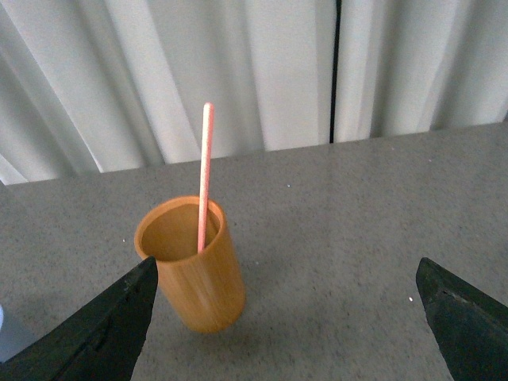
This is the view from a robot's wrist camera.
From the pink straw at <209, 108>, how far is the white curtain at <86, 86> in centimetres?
31.5 cm
